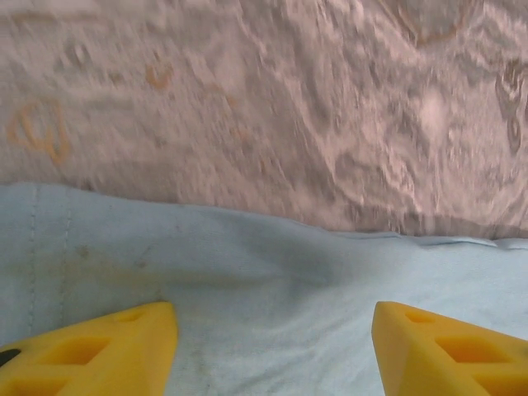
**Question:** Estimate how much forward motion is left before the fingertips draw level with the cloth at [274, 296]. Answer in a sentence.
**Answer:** In the gripper's forward direction, the gap from the tips to the cloth at [274, 296] measures 0.5 inches.

